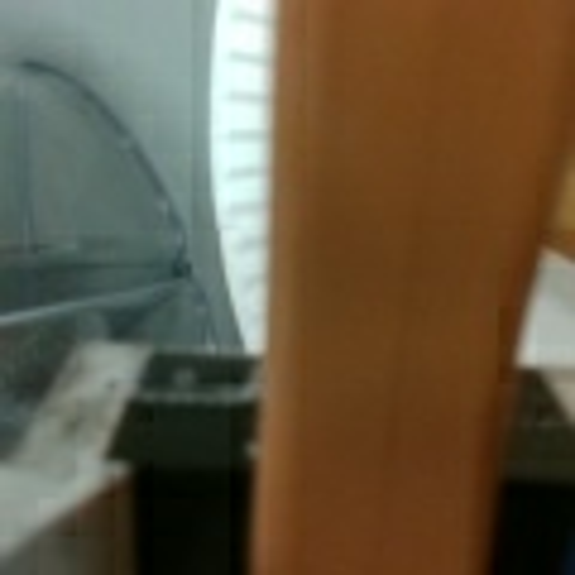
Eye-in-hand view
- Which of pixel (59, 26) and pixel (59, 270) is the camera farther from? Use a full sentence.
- Given pixel (59, 26) and pixel (59, 270), the farther one from the lens is pixel (59, 26).
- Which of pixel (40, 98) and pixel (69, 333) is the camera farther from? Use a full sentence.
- Given pixel (40, 98) and pixel (69, 333), the farther one from the lens is pixel (40, 98).
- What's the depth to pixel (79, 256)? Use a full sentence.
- By my estimate, pixel (79, 256) is 20.6 centimeters from the camera.
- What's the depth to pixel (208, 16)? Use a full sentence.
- The distance from the camera to pixel (208, 16) comes out to 20.5 centimeters.
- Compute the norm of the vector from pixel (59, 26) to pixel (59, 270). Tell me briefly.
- Straight-line distance, pixel (59, 26) to pixel (59, 270): 10.4 centimeters.
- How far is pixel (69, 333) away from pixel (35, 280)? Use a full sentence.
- As the crow flies, pixel (69, 333) to pixel (35, 280) is 2.4 centimeters.
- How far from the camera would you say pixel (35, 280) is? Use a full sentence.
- By my estimate, pixel (35, 280) is 19.6 centimeters from the camera.
